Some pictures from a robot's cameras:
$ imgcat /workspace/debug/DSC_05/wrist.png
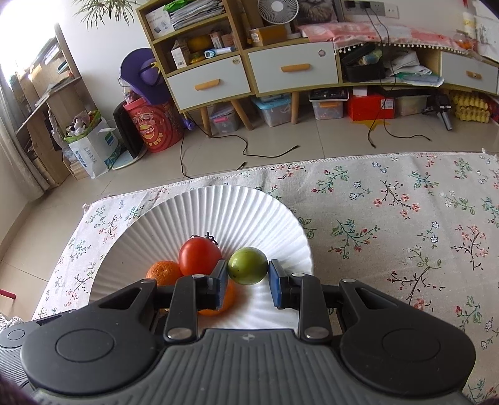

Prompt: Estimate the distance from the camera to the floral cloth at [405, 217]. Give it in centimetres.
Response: 20

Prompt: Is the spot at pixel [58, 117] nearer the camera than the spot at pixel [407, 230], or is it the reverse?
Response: spot at pixel [407, 230]

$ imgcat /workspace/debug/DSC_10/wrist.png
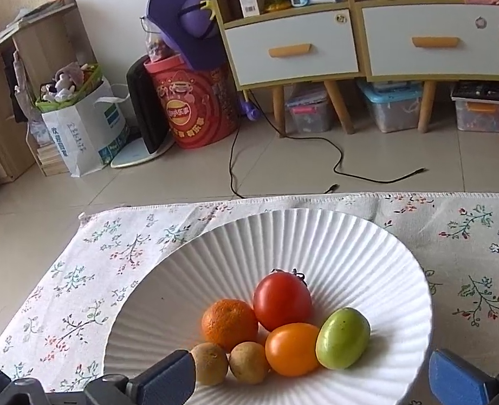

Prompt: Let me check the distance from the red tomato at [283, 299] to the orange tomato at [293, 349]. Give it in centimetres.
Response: 4

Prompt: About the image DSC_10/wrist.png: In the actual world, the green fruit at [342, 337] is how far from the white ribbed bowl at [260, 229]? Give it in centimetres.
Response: 13

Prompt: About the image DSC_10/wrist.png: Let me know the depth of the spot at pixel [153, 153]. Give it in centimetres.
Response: 142

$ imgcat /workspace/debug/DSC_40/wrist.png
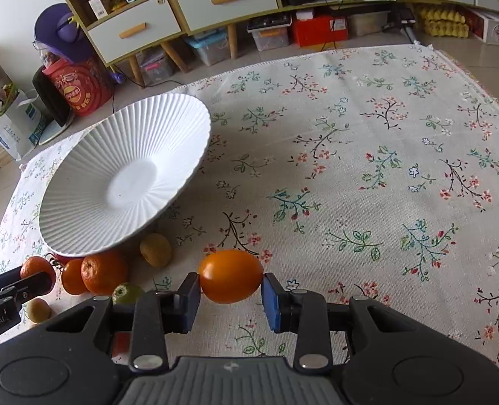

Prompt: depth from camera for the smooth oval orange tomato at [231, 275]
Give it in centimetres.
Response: 13

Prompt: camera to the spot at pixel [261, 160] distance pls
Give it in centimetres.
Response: 26

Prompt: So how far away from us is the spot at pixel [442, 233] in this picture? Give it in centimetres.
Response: 17

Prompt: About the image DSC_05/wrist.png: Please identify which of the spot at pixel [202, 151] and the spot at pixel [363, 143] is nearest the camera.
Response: spot at pixel [363, 143]

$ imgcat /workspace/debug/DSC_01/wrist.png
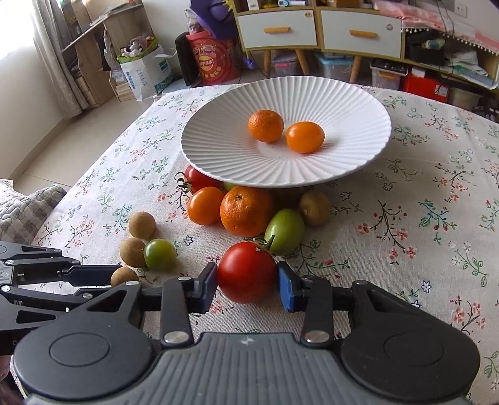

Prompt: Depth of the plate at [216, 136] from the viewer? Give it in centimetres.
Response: 25

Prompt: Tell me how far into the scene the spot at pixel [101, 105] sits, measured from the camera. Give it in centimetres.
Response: 170

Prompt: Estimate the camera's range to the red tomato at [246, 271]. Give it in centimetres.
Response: 12

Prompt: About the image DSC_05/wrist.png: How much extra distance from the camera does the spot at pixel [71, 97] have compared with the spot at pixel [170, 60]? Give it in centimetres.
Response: 26

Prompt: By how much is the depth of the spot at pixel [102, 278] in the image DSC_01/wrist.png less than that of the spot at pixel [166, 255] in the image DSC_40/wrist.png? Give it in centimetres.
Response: 5

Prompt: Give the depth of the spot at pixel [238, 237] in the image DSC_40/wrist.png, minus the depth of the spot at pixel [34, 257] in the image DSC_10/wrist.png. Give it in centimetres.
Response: -98

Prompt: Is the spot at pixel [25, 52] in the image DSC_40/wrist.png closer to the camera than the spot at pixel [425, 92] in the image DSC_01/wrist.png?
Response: No.

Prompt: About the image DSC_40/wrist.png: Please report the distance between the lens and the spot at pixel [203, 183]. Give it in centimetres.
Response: 26

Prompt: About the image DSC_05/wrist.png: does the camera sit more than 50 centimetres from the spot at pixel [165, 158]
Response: Yes.

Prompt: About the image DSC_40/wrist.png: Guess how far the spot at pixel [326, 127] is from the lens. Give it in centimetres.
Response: 27

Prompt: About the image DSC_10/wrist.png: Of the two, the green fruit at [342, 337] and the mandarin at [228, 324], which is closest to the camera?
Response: green fruit

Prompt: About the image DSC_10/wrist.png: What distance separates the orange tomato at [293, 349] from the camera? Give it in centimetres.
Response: 22

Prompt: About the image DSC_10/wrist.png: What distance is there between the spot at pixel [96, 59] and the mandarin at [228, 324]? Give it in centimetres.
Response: 172

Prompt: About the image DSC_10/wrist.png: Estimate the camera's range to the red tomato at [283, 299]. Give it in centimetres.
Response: 24

